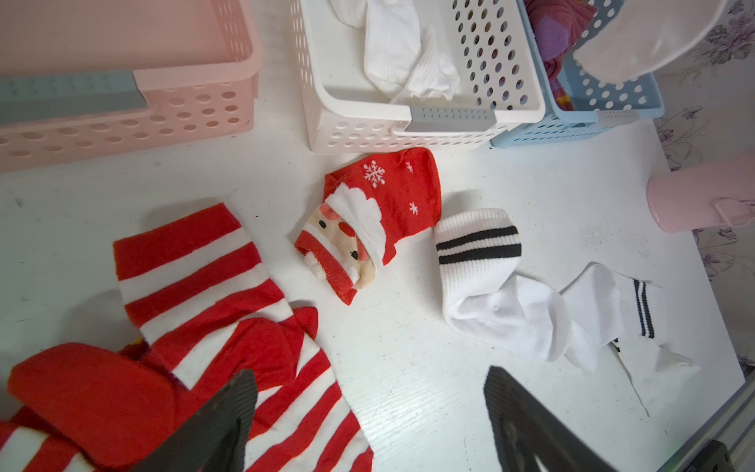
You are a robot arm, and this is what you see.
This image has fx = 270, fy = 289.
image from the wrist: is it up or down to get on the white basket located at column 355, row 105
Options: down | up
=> up
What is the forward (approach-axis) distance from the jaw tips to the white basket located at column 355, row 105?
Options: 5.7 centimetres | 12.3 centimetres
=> 12.3 centimetres
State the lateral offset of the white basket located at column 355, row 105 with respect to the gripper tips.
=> Left: 1.1 centimetres
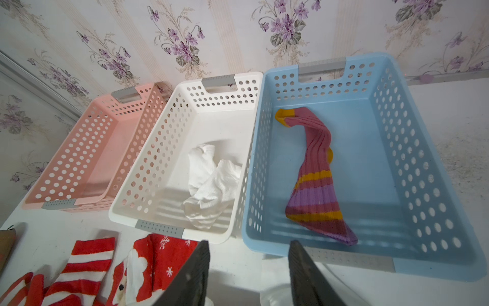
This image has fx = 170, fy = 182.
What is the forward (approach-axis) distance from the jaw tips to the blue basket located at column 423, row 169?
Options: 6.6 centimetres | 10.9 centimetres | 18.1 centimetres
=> 10.9 centimetres
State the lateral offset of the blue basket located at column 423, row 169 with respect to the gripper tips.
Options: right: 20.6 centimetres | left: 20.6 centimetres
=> right: 20.6 centimetres
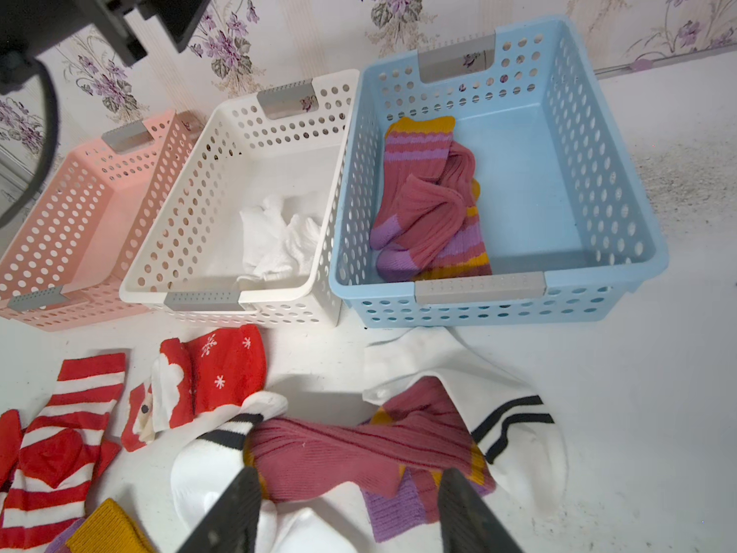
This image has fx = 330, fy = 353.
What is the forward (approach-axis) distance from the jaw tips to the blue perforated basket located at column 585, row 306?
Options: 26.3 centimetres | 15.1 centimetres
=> 15.1 centimetres
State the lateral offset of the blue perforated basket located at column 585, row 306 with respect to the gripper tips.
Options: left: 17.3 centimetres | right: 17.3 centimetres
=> right: 17.3 centimetres
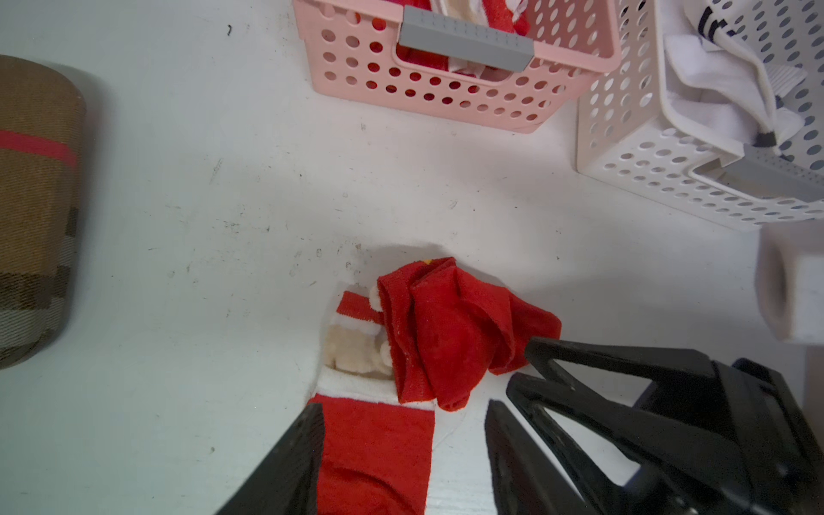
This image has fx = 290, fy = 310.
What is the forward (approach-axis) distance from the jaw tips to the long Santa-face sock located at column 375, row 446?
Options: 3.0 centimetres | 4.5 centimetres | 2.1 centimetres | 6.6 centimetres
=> 4.5 centimetres
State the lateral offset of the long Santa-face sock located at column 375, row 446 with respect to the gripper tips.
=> Left: 1.9 centimetres
